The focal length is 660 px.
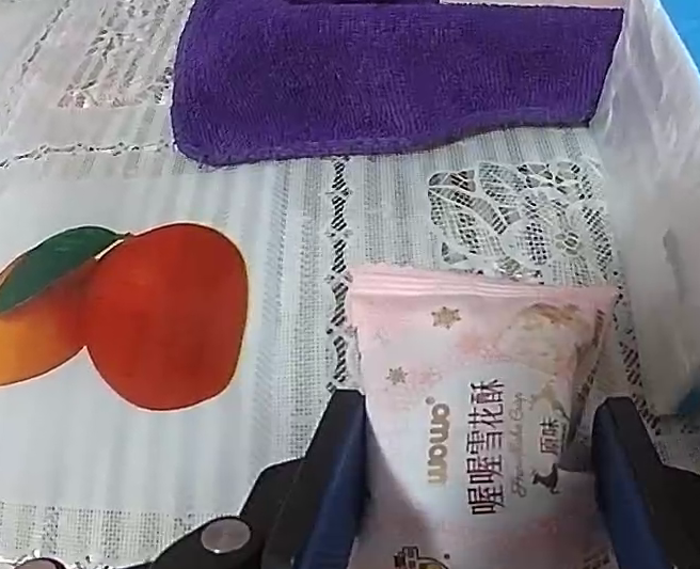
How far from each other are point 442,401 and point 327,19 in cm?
9.8

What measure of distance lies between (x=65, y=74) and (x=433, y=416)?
0.625 feet

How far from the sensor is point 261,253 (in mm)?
158

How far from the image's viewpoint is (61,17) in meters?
0.245

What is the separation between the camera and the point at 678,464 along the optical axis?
0.373ft

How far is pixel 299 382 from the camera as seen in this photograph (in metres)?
0.137

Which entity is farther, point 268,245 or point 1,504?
point 268,245

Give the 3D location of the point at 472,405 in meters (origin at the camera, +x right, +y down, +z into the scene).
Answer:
(0.020, 0.020, 0.105)

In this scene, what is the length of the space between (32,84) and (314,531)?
0.206 m

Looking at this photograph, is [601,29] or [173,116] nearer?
[601,29]

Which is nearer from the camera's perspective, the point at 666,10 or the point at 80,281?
the point at 666,10

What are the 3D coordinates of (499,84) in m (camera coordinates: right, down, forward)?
(0.037, -0.051, 0.158)

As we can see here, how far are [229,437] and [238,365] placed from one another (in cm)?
1.7

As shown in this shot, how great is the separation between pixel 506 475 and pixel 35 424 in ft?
0.344

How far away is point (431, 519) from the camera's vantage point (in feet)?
0.330

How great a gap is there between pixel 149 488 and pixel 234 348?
0.036 metres

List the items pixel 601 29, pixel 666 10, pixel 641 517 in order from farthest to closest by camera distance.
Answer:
pixel 601 29 > pixel 666 10 > pixel 641 517

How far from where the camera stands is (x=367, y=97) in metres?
0.159

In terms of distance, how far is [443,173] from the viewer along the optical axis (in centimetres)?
16.6

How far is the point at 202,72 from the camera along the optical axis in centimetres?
16.9

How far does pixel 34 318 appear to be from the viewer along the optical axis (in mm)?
155

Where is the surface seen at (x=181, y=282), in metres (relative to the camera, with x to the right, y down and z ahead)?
(-0.041, 0.000, 0.156)

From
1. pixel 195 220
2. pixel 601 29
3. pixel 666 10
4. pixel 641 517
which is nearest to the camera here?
pixel 641 517
